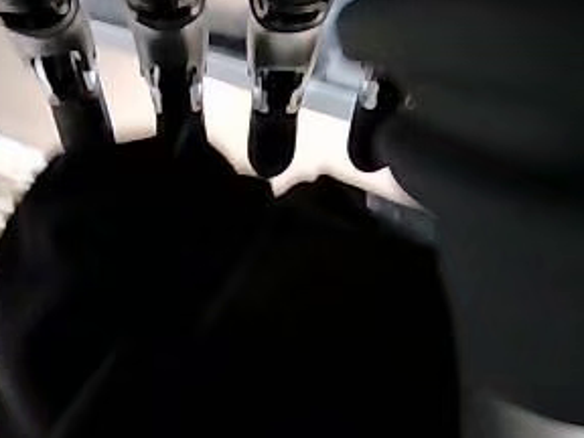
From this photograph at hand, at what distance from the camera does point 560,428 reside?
73 millimetres

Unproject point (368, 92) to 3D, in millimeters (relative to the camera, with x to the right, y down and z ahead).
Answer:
(15, -26, 147)

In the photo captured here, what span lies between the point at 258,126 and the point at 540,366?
0.423ft

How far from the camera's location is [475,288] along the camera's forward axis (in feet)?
0.24

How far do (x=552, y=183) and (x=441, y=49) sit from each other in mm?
16

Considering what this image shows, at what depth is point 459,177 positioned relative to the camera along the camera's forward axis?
7.0 cm

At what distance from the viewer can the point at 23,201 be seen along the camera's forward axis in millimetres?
145

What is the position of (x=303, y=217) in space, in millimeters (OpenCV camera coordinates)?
(2, 0, 137)

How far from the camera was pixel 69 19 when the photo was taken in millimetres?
132

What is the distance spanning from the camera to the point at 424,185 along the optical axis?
0.242 ft

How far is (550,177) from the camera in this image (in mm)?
63

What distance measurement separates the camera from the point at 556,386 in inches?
2.82

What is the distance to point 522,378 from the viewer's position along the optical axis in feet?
0.24

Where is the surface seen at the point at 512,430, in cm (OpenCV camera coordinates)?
(2.6, 2.5, 7.6)
